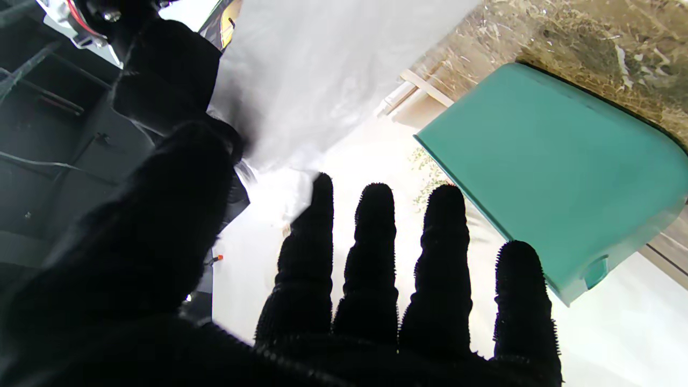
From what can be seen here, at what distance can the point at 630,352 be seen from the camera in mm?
432

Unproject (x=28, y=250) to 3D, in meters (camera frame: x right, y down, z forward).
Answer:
(-2.286, 0.371, 2.060)

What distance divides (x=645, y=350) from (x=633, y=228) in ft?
1.128

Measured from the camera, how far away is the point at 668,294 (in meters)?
0.438

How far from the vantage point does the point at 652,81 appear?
0.204 m

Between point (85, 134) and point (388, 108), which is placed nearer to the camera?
point (388, 108)

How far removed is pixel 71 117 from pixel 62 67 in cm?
48.8

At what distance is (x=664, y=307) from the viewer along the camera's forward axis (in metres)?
0.434

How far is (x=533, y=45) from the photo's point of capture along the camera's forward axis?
11.26 inches

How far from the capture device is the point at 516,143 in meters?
0.285

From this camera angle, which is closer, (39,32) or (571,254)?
(571,254)

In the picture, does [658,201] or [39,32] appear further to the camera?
[39,32]

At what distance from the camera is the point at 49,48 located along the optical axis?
256.0cm

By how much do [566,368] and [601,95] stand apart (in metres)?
0.442

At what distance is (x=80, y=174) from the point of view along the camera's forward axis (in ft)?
8.107

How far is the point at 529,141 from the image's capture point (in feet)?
0.913

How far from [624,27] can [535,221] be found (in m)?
0.146

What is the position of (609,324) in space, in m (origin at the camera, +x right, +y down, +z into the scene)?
(0.418, 0.202, 0.463)

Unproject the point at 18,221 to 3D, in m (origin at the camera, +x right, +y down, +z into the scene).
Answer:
(-2.417, 0.171, 2.108)

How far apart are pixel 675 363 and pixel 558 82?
44.4 centimetres

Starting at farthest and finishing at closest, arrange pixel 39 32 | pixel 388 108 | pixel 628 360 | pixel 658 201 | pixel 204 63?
1. pixel 39 32
2. pixel 388 108
3. pixel 628 360
4. pixel 658 201
5. pixel 204 63

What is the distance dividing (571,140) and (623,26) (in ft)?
0.304

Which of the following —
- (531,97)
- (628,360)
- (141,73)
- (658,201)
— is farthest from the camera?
(628,360)
